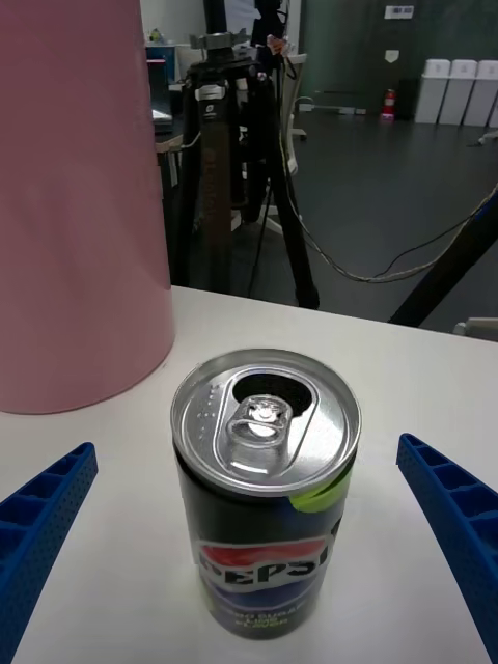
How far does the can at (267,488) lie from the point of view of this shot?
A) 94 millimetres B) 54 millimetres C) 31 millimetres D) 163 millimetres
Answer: A) 94 millimetres
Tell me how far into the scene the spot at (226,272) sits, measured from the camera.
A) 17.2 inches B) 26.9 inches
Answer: B) 26.9 inches
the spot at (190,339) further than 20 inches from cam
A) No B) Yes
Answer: A) No
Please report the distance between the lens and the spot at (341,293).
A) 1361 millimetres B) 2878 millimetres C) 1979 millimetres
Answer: C) 1979 millimetres
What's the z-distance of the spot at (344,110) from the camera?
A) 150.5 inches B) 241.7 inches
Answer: B) 241.7 inches
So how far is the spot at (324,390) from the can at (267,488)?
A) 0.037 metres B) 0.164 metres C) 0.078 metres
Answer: A) 0.037 metres
